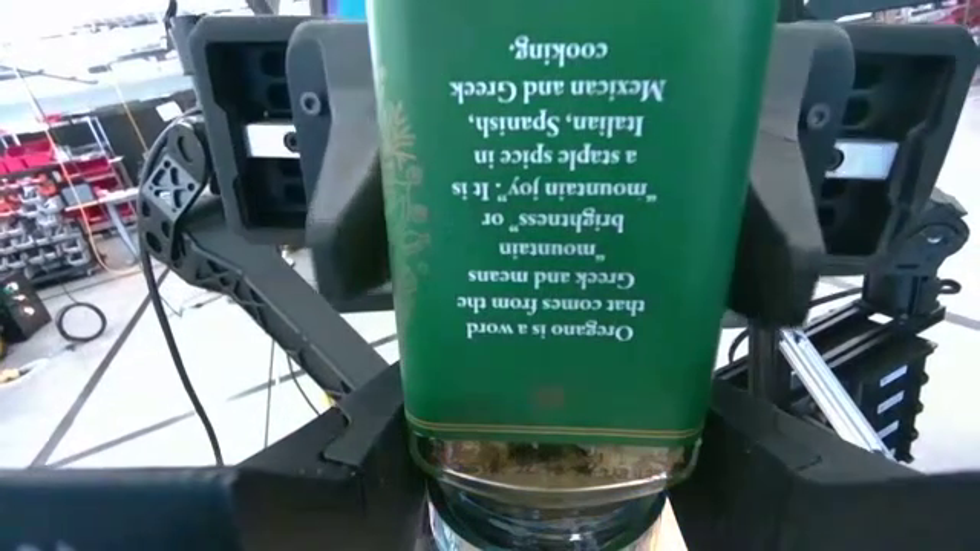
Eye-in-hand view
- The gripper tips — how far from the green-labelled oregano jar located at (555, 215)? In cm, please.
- 5.8 cm.
